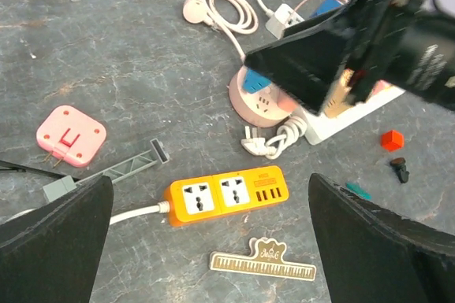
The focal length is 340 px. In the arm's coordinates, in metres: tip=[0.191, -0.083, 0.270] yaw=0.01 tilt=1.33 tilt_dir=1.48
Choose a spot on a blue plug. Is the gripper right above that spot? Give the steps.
Blue plug: at (253, 84)
Going straight down, the gripper lands at: (118, 251)
Offset right in the image ≈ 0.149 m
Offset up in the image ≈ 0.219 m
Image right, in the arm's axes = (cos(yaw), sin(yaw)) = (cos(0.01), sin(0.01)) = (1.000, 0.010)
Image up, in the arm's axes = (-sin(yaw), cos(yaw)) = (-0.010, 1.000)
Move = offset right × image right + offset up × image up = 0.149 × (1.000, 0.010) + 0.219 × (-0.010, 1.000) = (0.147, 0.220) m
Goal = tip + move = (0.191, -0.083) + (0.147, 0.220) = (0.338, 0.137) m
Distance to move = √(0.147² + 0.220²) = 0.265 m
Lined up (within 0.02 m)? 0.265 ≥ 0.02, so no
